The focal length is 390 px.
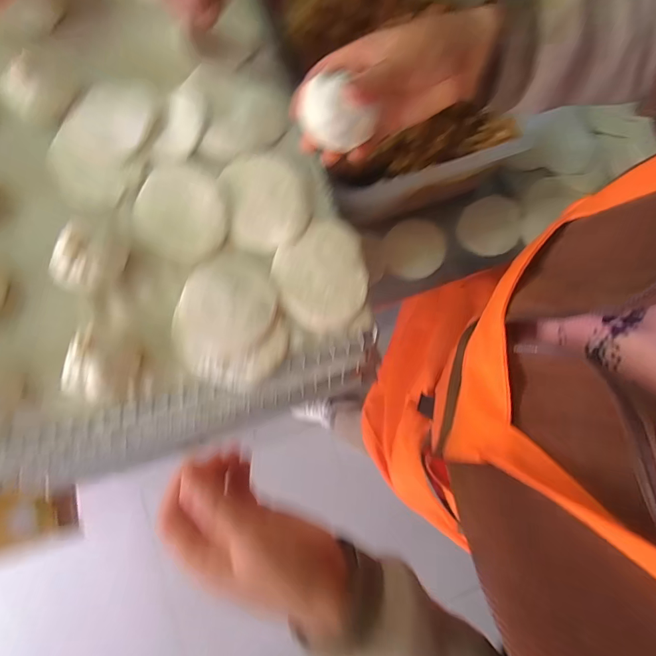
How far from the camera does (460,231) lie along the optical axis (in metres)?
0.547

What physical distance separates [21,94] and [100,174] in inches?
3.73

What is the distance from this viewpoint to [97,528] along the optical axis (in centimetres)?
134.5

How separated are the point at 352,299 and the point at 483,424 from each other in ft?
0.517

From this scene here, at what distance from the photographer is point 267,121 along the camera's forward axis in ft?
1.255

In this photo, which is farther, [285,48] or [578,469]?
[285,48]

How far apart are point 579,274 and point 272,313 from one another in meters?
0.233

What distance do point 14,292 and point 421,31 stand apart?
15.50 inches

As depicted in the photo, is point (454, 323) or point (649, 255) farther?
point (454, 323)

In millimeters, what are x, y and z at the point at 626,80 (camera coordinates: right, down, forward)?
(230, -191, 300)

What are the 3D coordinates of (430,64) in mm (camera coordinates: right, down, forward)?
(73, -186, 276)

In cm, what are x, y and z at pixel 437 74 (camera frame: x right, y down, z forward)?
(8.0, -18.5, 28.4)

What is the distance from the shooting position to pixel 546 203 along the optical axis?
1.787 feet

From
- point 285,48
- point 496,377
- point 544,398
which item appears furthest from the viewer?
point 285,48

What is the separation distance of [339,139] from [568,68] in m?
0.175

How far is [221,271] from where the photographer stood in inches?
13.97

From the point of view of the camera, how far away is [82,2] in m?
0.426

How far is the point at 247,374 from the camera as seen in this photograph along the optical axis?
348mm

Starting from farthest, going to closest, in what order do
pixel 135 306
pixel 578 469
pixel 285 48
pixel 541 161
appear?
1. pixel 541 161
2. pixel 285 48
3. pixel 135 306
4. pixel 578 469

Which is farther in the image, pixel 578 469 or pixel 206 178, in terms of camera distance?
pixel 206 178

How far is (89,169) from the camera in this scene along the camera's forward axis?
1.269 feet

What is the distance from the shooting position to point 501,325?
0.264 meters

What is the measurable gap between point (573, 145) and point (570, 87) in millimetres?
330
